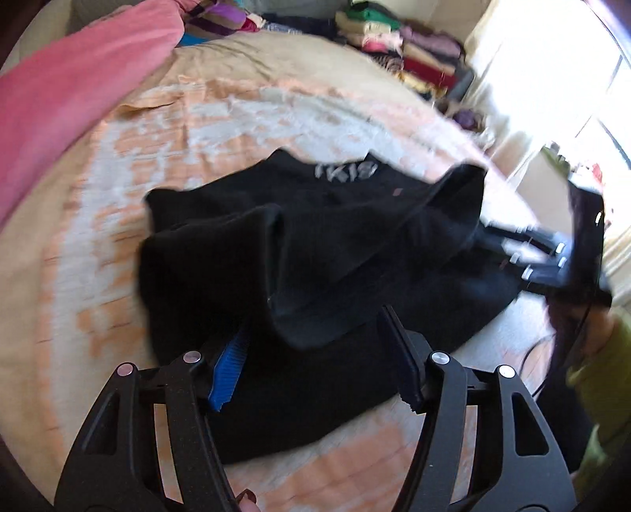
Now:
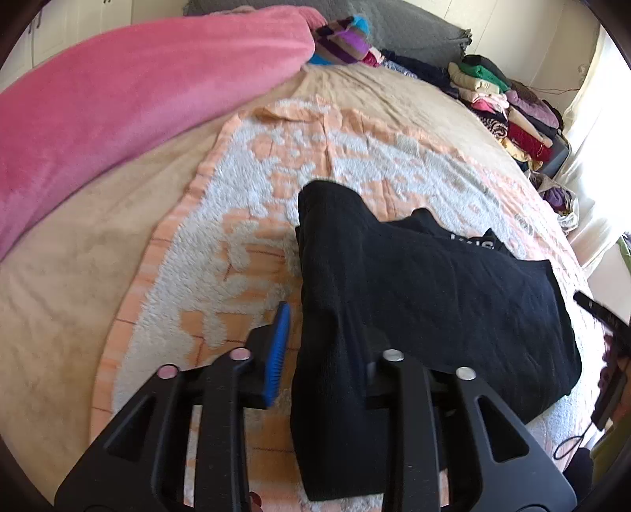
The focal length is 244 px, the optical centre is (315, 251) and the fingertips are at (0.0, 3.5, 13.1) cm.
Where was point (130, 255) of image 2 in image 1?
[33, 281]
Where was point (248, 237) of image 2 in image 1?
[114, 228]
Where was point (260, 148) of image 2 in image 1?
[123, 144]
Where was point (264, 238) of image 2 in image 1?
[127, 224]
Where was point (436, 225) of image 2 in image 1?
[295, 162]
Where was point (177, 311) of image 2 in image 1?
[73, 315]
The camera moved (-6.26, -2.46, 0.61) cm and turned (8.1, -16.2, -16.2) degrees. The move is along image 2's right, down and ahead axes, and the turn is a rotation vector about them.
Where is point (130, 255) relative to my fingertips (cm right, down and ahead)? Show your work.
In image 1: (33, 281)
Lens distortion: too large to triangulate
Depth by eye ≈ 16.8 cm
Right of the camera ≈ -16.1 cm
Down from the camera ≈ 0.4 cm
Offset = (right, down, depth) - fingertips = (-16.1, 0.4, 16.8) - (0.0, 3.5, 13.1) = (-16.1, -3.1, 3.7) cm
Between the fingers? no
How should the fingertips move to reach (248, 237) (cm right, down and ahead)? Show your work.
In image 1: (114, 228)
Lens distortion: too large to triangulate
Depth by eye ≈ 20.3 cm
Right of the camera = (x - centre x) * depth / focal length = (248 - 315) * 20.3 / 244 = -5.6 cm
Down from the camera = (y - centre y) * depth / focal length = (237 - 251) * 20.3 / 244 = -1.2 cm
Offset = (right, down, depth) - fingertips = (-5.6, -1.2, 20.3) - (0.0, 3.5, 13.1) = (-5.6, -4.7, 7.2) cm
Between the fingers? no
